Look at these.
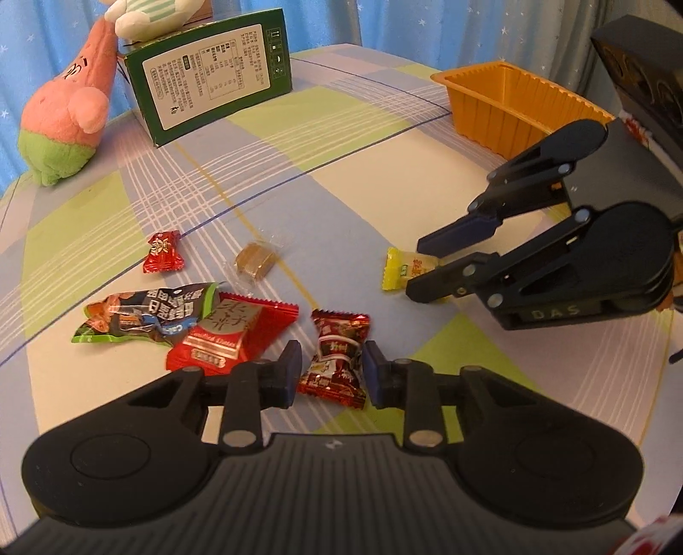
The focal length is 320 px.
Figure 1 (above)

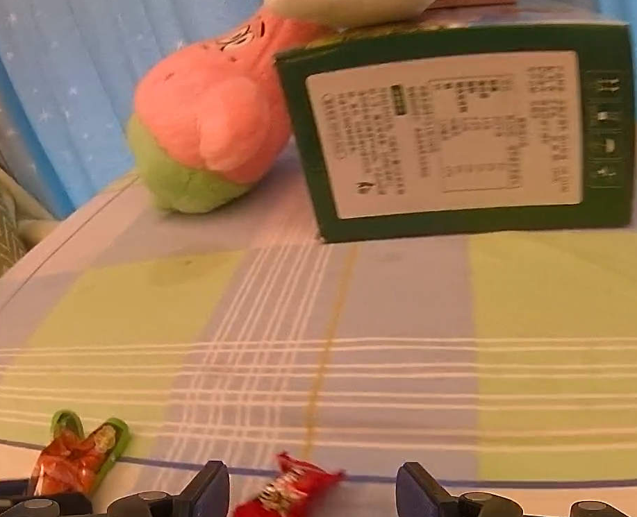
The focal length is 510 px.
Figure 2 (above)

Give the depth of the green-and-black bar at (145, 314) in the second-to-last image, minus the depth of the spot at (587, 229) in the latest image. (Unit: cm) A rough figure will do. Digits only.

-13

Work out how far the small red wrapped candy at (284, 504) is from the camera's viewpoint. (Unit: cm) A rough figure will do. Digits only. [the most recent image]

18

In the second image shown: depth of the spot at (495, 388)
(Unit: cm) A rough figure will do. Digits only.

21

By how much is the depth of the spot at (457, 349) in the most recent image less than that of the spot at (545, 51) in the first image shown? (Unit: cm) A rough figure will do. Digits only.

47

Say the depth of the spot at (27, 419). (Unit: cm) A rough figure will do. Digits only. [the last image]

26

